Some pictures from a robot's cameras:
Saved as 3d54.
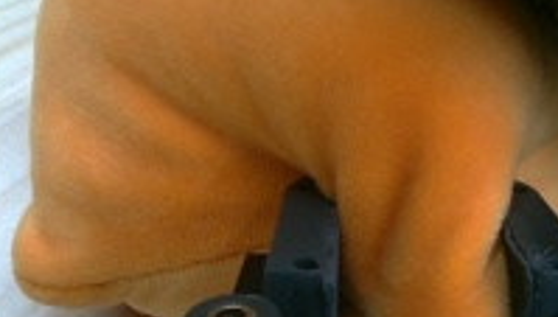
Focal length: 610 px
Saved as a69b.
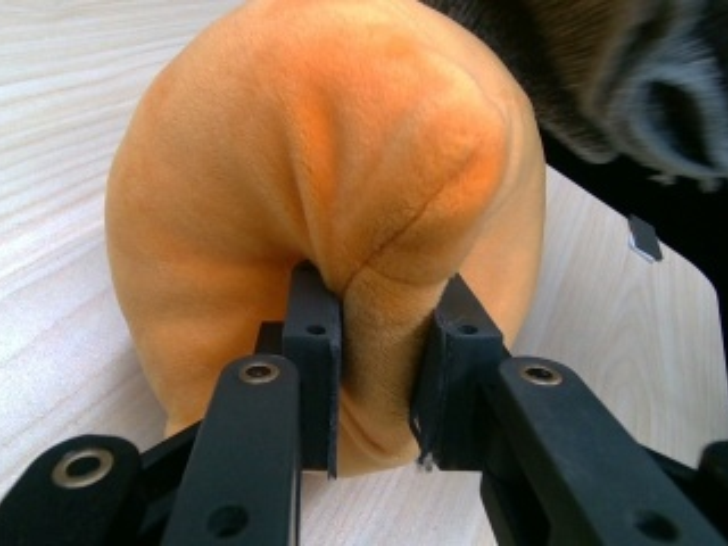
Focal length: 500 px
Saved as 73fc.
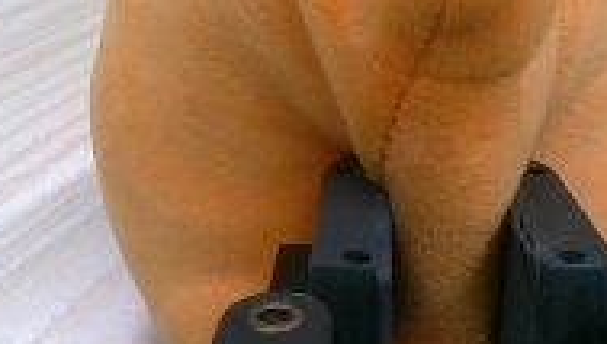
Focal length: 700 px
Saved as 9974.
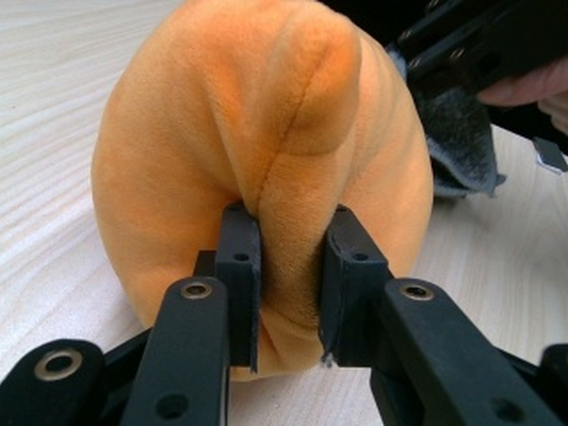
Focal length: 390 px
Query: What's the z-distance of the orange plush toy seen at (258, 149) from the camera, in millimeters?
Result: 81 mm
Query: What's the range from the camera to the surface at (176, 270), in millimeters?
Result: 99 mm
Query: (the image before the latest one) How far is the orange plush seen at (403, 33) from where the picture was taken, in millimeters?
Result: 79 mm
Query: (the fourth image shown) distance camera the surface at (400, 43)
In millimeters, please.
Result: 214 mm
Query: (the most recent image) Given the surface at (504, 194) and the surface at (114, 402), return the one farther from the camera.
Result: the surface at (504, 194)
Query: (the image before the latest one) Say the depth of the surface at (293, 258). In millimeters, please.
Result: 92 mm
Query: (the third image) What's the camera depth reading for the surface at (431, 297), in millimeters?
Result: 89 mm
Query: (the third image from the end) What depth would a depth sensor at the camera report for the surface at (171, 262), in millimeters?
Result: 96 mm
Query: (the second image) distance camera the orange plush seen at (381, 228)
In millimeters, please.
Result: 78 mm
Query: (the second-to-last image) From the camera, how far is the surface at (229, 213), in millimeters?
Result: 103 mm
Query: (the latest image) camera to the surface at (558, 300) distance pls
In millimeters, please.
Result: 228 mm
